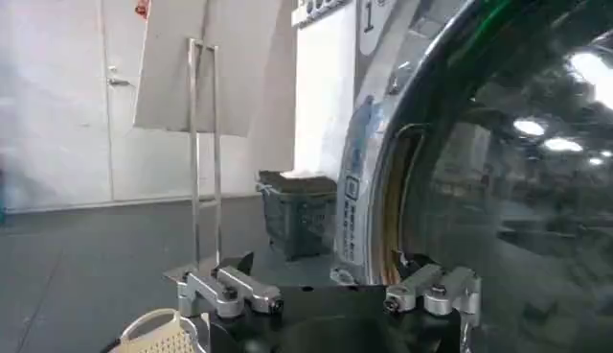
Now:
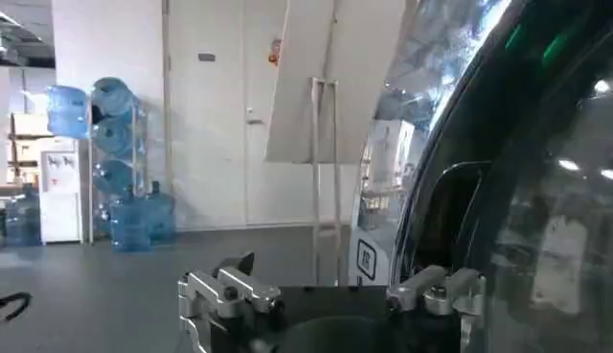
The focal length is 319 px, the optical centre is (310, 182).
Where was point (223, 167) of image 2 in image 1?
[79, 134]
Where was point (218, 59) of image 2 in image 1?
[65, 0]
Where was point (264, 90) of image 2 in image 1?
[131, 47]
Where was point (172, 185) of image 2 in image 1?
[2, 155]
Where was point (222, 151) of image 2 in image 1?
[77, 114]
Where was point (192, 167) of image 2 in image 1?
[32, 132]
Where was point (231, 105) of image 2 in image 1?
[86, 61]
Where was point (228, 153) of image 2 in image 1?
[85, 118]
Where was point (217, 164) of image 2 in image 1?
[71, 130]
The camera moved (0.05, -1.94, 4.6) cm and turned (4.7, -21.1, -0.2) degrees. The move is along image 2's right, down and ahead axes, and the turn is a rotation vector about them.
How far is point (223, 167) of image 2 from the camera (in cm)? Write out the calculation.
In image 1: (79, 134)
Lens distortion: small
Without the rotation = (79, 134) rotated by (-4.7, 21.1, 0.2) degrees = (227, 166)
Disparity in x = 227 - 223 = 4 px, too small to triangulate
Depth by eye: about 327.5 cm
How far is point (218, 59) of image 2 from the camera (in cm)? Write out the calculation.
In image 1: (65, 0)
Lens distortion: small
Without the rotation = (65, 0) rotated by (-4.7, 21.1, 0.2) degrees = (222, 60)
Disparity in x = 222 - 218 = 4 px, too small to triangulate
Depth by eye: about 320.3 cm
